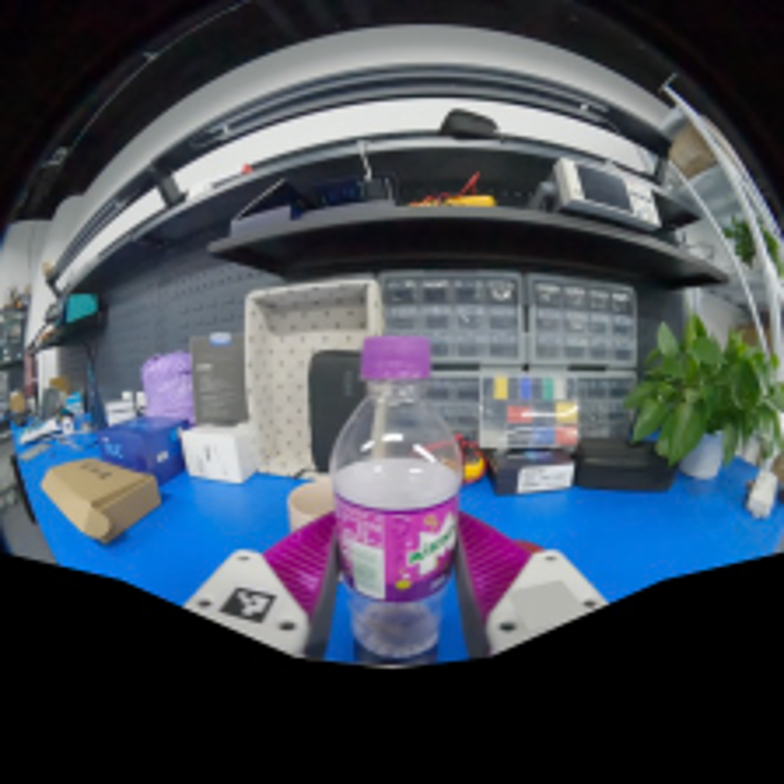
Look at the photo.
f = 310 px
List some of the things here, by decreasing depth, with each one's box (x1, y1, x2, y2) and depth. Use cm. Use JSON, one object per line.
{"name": "beige storage basket", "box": [245, 280, 382, 476], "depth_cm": 58.7}
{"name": "purple bag", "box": [140, 350, 196, 424], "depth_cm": 57.6}
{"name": "black box", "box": [189, 332, 248, 427], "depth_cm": 57.0}
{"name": "black case", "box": [308, 350, 364, 472], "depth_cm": 50.5}
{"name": "white box", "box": [182, 424, 259, 483], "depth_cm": 49.7}
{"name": "black case", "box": [486, 448, 574, 497], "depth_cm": 44.9}
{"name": "black box", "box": [486, 448, 574, 497], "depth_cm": 44.2}
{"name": "black case", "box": [574, 438, 676, 494], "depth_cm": 39.0}
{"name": "beige cup", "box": [287, 476, 336, 532], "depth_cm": 32.1}

